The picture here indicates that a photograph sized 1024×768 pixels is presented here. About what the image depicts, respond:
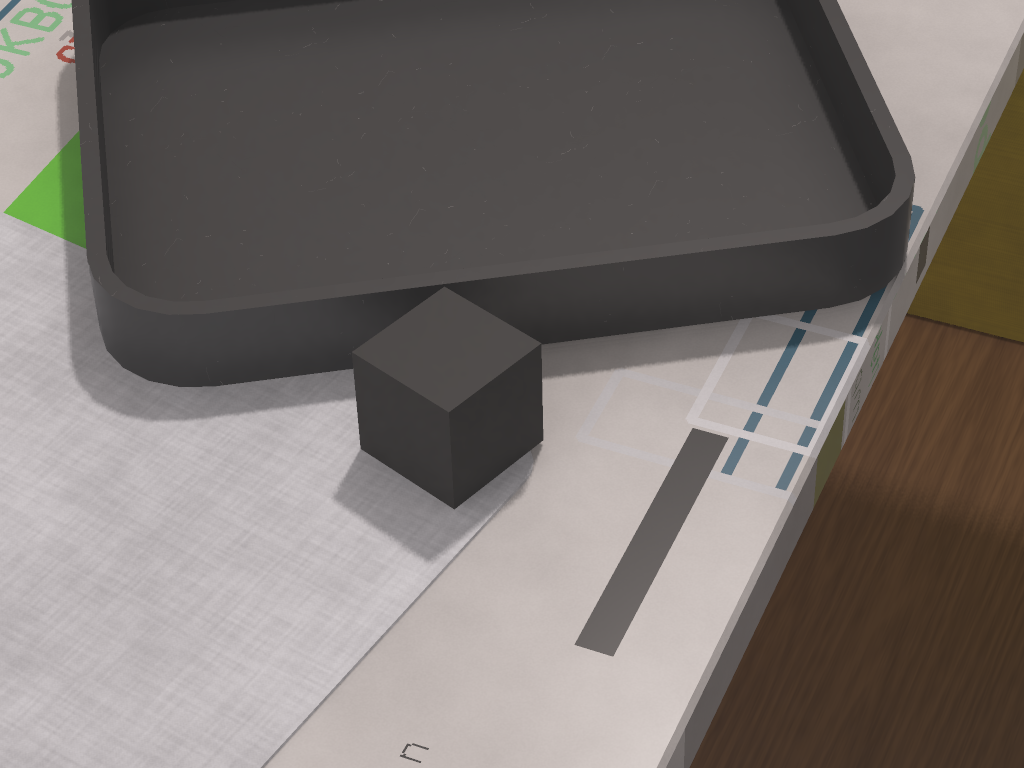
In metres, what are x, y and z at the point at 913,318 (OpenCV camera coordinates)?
(0.336, -0.055, 2.065)

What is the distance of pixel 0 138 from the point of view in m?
0.95

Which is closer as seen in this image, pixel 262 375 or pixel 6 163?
pixel 262 375

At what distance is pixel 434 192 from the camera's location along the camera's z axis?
0.91 metres

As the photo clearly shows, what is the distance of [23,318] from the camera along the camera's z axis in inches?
34.22

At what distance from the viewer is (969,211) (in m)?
1.97

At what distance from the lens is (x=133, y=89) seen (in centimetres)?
96.5

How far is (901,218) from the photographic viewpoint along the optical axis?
857 mm

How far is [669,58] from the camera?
38.25 inches

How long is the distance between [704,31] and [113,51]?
0.24 m

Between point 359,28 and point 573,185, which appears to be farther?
point 359,28

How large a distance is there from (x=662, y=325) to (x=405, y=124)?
0.493 feet

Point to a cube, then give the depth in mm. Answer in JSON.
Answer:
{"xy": [449, 396], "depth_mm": 771}

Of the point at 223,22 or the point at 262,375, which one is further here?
the point at 223,22

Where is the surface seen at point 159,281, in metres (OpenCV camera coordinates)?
(-0.125, -0.036, 0.878)

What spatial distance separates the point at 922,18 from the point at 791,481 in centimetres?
27.4

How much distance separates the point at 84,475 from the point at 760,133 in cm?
29.3

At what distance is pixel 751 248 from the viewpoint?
839 mm
